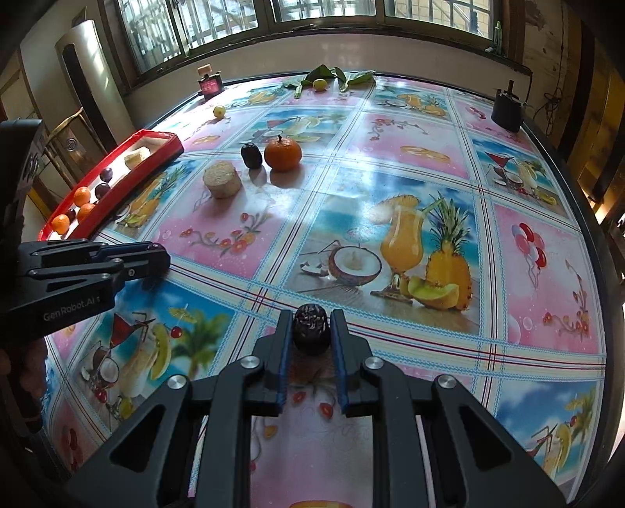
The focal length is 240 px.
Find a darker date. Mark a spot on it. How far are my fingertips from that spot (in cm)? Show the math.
Where the fingertips would meet: pixel (311, 323), depth ≈ 12.9 cm
Darker date: pixel (311, 329), depth ≈ 10.9 cm
Forward = object depth - fingertip depth = 10.9 - 12.9 = -2.0 cm
Right of the fingertips ≈ 0.0 cm
Down from the fingertips ≈ -0.3 cm
Straight-line distance = sqrt(forward^2 + right^2 + down^2) = sqrt((-2.0)^2 + 0.0^2 + (-0.3)^2) = 2.0 cm
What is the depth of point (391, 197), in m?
0.175
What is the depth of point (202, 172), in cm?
23.2
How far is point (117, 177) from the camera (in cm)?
28.6
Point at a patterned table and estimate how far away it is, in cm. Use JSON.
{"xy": [390, 187], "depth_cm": 18.1}
